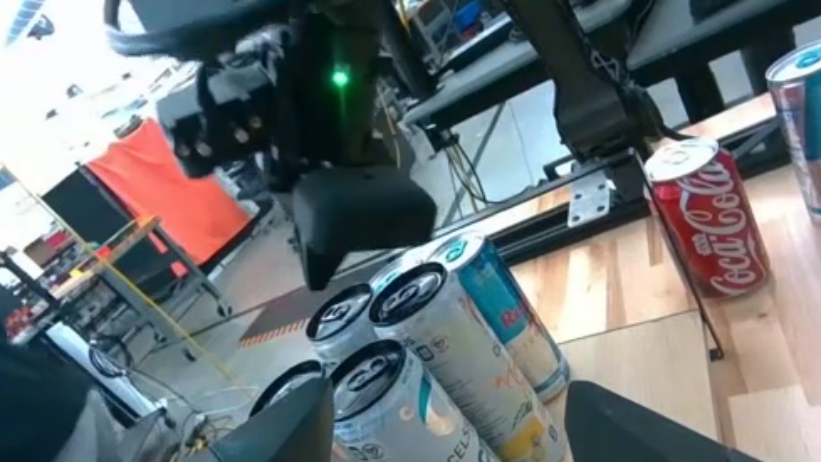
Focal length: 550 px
How long would the red can at x=704, y=204 be if I held it up to a ruler?
The physical length of the red can at x=704, y=204 comes to roughly 5.0in.
The white can at x=423, y=313 is how far from the camera?
Measured from the camera, the white can at x=423, y=313 is 11.7in away.
How far is the silver can at x=469, y=257 located from the red can at x=704, y=204?
The segment joining the silver can at x=469, y=257 and the red can at x=704, y=204 has a length of 7.2in.
